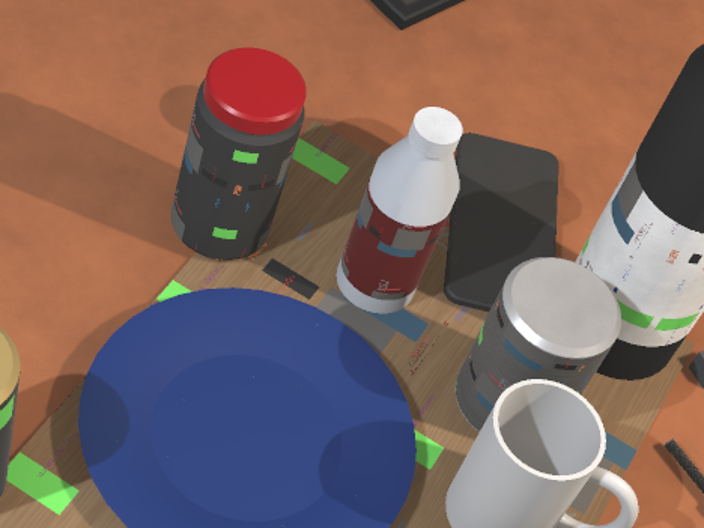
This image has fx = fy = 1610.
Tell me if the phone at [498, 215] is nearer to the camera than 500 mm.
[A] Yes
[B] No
[B] No

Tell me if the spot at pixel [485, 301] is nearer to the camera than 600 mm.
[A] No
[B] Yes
[A] No

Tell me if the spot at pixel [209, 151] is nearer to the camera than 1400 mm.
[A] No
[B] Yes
[B] Yes

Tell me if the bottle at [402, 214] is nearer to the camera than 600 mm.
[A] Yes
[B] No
[B] No

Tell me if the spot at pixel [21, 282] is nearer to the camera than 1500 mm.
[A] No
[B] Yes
[B] Yes

